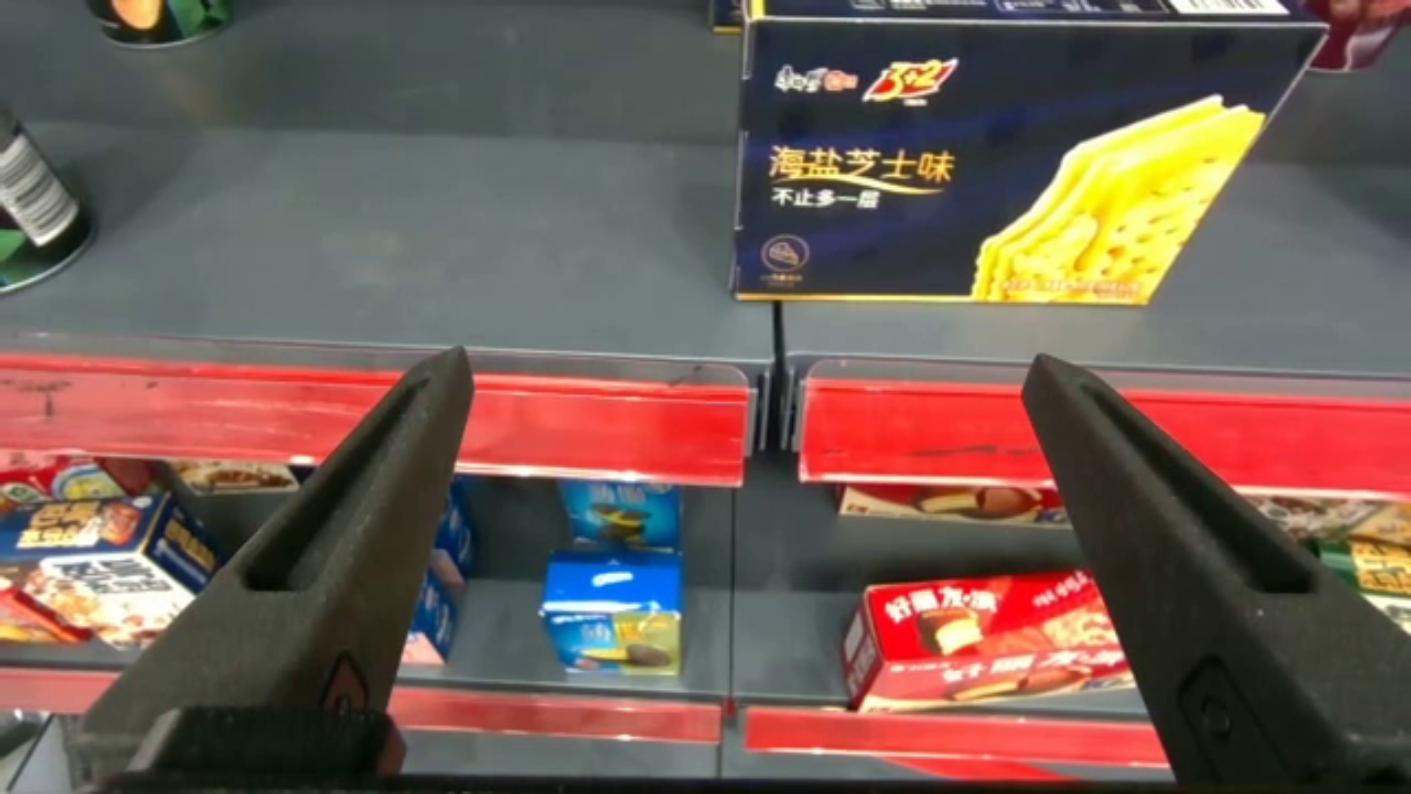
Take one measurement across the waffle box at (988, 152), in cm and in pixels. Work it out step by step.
Real span ≈ 15.5 cm
Edges: (741, 152), (1246, 152)
Span in pixels = 1246 - 741 = 505 px
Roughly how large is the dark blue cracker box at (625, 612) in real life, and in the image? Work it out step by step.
Real span ≈ 9.7 cm
Edges: (541, 610), (682, 614)
Span in pixels = √((682 - 541)² + (614 - 610)²) = 141 px
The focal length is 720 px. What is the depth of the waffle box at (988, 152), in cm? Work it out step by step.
Depth = focal length × real span / span in pixels = 720 × 15.5 / 505 = 22.1 cm
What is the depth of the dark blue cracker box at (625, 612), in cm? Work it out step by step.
Depth = focal length × real span / span in pixels = 720 × 9.7 / 141 = 49.5 cm
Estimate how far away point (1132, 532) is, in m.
0.094
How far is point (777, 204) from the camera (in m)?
0.240
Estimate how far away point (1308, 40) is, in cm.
19.5
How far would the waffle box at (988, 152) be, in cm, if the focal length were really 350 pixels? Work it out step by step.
Depth = focal length × real span / span in pixels = 350 × 15.5 / 505 = 10.7 cm
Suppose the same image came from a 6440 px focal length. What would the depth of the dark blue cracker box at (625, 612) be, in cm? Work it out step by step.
Depth = focal length × real span / span in pixels = 6440 × 9.7 / 141 = 443.0 cm
